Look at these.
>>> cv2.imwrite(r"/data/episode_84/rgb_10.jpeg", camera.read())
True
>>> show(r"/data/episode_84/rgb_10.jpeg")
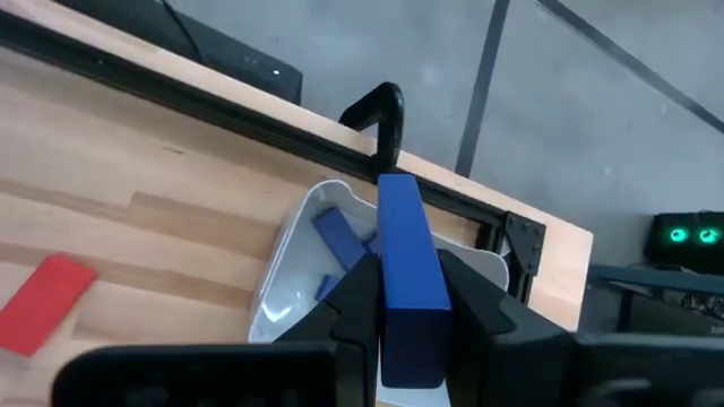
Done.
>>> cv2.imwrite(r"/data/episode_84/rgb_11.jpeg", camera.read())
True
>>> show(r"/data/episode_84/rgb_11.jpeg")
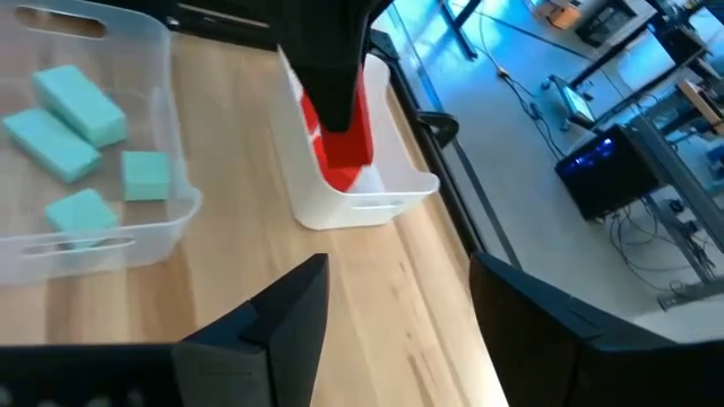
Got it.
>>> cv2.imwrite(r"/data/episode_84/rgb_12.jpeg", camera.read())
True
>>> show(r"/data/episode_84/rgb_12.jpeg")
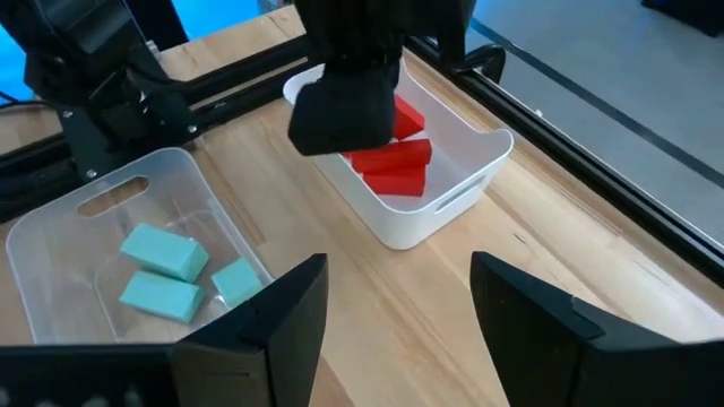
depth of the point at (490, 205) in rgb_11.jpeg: 2.14 m
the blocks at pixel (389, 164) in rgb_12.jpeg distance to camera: 0.36 m
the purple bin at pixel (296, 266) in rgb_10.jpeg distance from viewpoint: 0.33 m
